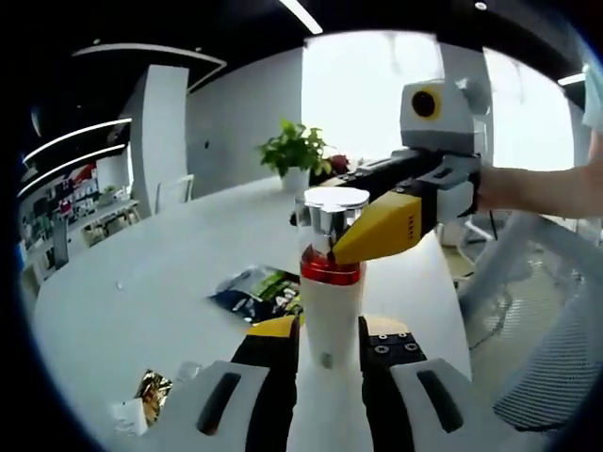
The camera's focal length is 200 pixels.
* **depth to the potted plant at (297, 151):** 882 mm
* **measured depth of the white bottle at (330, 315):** 108 mm
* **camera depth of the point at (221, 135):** 2373 mm
